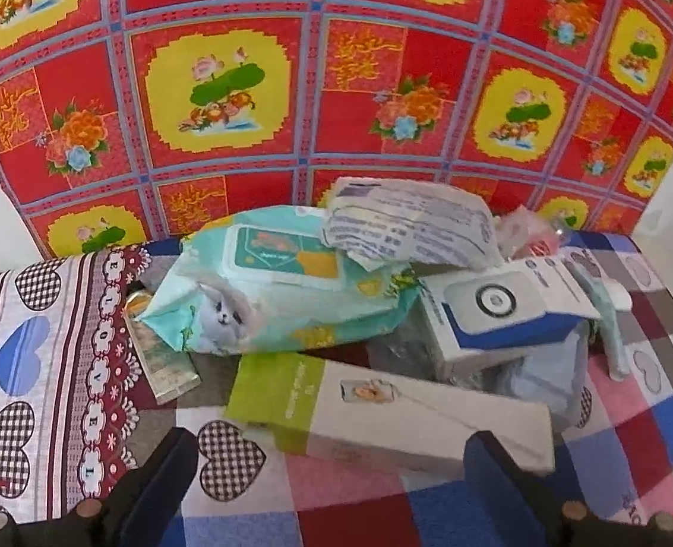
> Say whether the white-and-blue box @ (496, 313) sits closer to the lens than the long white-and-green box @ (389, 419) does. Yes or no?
no
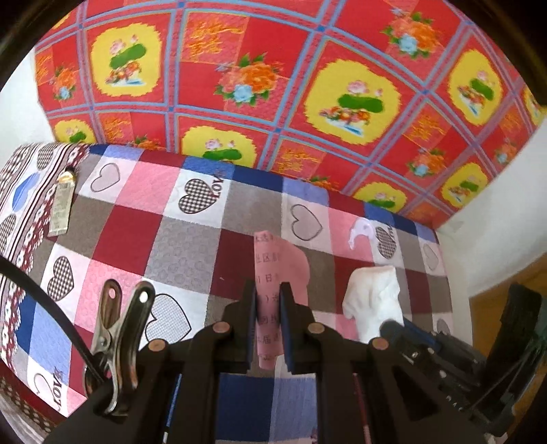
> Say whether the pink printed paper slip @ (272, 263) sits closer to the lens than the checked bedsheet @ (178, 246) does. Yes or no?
yes
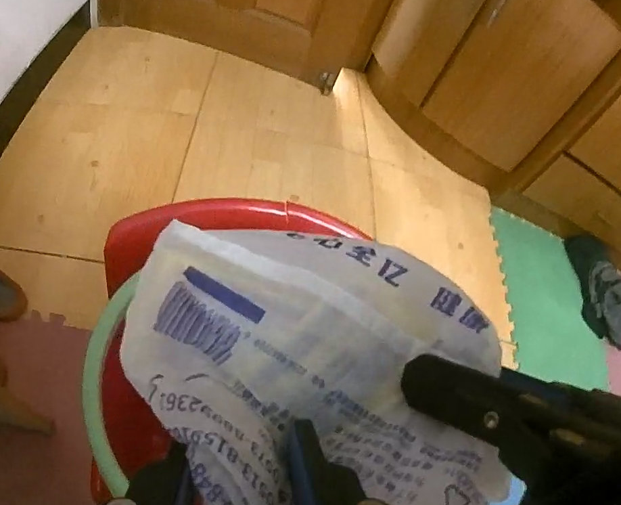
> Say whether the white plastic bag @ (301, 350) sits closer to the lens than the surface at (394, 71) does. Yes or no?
yes
